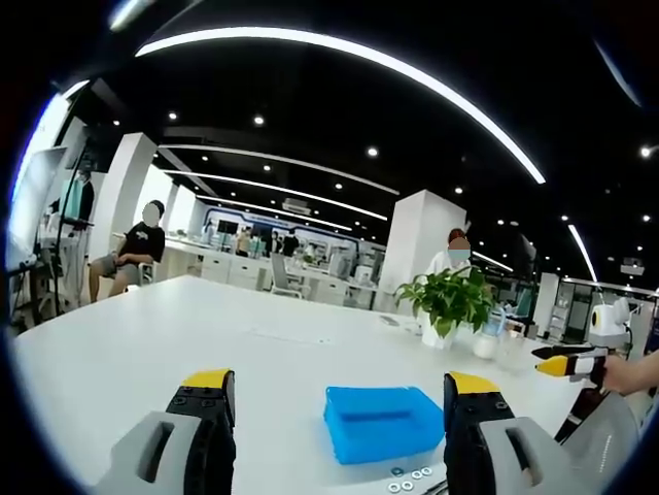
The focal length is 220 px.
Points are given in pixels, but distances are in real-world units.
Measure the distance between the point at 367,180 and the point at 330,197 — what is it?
1.44m

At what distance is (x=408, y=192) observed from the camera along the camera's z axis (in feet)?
12.18

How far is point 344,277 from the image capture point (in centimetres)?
351.0

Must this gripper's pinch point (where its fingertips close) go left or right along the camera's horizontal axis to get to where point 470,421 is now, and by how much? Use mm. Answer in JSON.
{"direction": "right", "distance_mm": 45}

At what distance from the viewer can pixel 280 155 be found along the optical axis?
3240 mm

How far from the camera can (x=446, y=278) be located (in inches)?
29.03

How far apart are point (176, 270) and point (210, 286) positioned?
7.361 ft

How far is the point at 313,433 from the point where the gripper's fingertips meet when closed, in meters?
0.21

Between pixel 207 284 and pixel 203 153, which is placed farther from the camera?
pixel 203 153

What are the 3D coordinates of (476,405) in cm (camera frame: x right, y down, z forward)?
(5.6, 5.7, 6.4)

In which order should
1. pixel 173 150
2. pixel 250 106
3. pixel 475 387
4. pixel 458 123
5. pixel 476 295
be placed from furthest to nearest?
pixel 173 150, pixel 250 106, pixel 458 123, pixel 476 295, pixel 475 387

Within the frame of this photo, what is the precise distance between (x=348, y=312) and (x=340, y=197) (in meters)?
4.21

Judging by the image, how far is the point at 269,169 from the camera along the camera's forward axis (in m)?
3.92

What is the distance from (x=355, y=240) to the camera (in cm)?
524.3

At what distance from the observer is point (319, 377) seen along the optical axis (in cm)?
40.4

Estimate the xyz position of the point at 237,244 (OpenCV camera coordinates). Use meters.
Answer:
(-2.491, -0.559, 4.732)

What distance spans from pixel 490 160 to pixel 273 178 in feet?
13.75

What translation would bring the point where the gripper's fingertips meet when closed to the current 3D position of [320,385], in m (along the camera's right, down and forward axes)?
(-0.045, 0.168, 0.263)

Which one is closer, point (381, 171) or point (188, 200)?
point (381, 171)

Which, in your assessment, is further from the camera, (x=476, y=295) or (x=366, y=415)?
(x=476, y=295)

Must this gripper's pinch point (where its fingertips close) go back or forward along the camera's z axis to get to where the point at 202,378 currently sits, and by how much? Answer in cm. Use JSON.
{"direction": "back", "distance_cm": 3.6}

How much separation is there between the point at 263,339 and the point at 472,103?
186.9cm

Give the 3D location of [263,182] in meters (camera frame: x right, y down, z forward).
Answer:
(-1.797, -1.967, 4.443)

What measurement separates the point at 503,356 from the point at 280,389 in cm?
90.1

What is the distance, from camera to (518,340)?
1.01 metres

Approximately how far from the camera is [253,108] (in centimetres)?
203.3

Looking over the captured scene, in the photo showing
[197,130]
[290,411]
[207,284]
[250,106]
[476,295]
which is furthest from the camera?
[197,130]
